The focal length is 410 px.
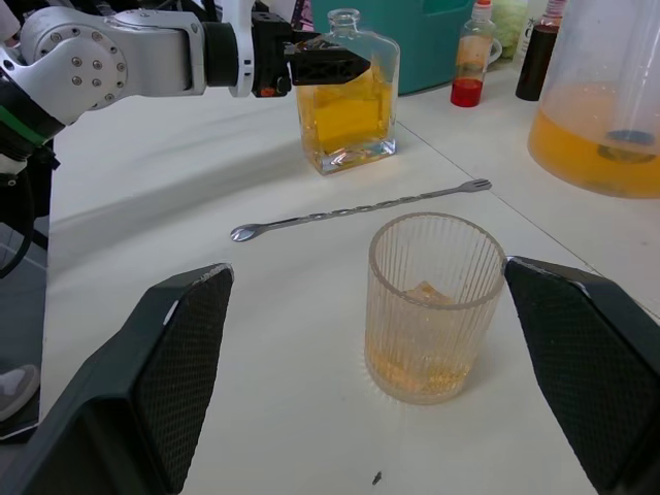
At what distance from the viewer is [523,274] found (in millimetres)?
95

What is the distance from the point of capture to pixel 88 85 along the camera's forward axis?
26.6 cm

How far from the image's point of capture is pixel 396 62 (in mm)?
384

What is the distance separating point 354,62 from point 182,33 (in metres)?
0.141

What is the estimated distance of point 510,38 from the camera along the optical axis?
1.946 feet

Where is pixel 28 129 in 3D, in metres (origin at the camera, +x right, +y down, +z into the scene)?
(-0.202, -0.076, 0.264)

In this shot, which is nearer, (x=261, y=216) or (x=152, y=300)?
(x=152, y=300)

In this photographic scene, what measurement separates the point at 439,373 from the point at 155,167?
361 mm

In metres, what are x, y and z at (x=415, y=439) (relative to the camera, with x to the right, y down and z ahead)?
(0.046, 0.110, 0.226)

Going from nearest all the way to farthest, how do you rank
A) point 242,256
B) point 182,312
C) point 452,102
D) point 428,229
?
1. point 182,312
2. point 428,229
3. point 242,256
4. point 452,102

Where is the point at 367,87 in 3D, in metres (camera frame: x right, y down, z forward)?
(0.032, -0.146, 0.377)

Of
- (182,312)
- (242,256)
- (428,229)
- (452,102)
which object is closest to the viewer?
(182,312)

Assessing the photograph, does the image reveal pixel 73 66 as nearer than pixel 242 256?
Yes

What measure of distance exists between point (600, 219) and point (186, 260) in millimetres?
364

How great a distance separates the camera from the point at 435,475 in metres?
0.212

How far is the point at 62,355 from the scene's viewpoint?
26.6cm

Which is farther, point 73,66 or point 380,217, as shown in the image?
point 380,217

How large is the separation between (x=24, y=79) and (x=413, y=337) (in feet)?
0.924

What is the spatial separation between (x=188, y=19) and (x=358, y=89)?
0.507 feet

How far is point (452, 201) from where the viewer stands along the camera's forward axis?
1.253 feet

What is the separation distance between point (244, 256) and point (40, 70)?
182 mm

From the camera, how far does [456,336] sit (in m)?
0.192

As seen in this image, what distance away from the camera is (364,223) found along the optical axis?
0.360 metres
